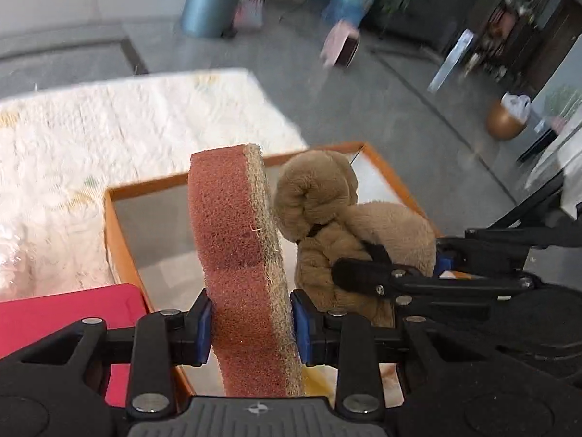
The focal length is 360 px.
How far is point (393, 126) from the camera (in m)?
1.546
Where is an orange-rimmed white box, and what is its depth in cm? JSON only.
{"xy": [117, 224], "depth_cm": 21.8}
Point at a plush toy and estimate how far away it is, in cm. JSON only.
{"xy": [345, 224], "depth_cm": 18.3}
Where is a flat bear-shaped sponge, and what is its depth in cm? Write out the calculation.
Location: (239, 248)
Edge pixels: (204, 282), (284, 267)
Size in pixels = sqrt((284 - 204)^2 + (282 - 267)^2) = 81 px
Real size: about 3.0 cm
Distance = focal length * real size / size in pixels = 360 * 3.0 / 81 = 13.3 cm
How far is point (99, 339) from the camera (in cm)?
8.4
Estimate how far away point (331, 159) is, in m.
0.183
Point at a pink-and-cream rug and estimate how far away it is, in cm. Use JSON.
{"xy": [16, 161], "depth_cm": 34.9}
